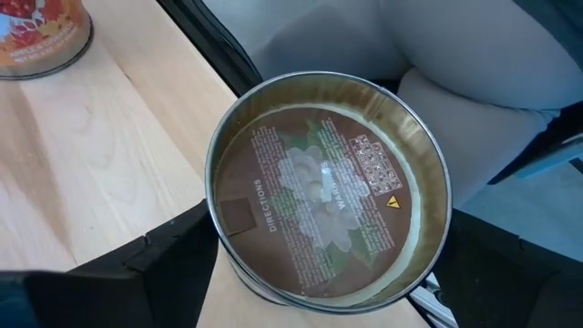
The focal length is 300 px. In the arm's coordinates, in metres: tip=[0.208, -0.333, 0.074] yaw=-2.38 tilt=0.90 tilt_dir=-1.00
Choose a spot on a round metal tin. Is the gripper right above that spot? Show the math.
Round metal tin: at (329, 190)
Spot straight below the gripper: (320, 218)
Gap right in the picture ≈ -0.002 m
Gap up in the picture ≈ 0.004 m
Picture right, in the arm's axes = (cos(yaw), sin(yaw)) = (cos(-2.38), sin(-2.38)) = (-0.724, -0.690)
Picture up, in the arm's axes = (-sin(yaw), cos(yaw)) = (0.690, -0.724)
Move = gap right × picture right + gap up × picture up = -0.002 × (-0.724, -0.690) + 0.004 × (0.690, -0.724) = (0.004, -0.002) m
Target = tip + move = (0.208, -0.333) + (0.004, -0.002) = (0.212, -0.335) m
Distance to move = √(0.004² + (-0.002)²) = 0.004 m
Lined up (within 0.02 m)? 0.004 < 0.02, so yes
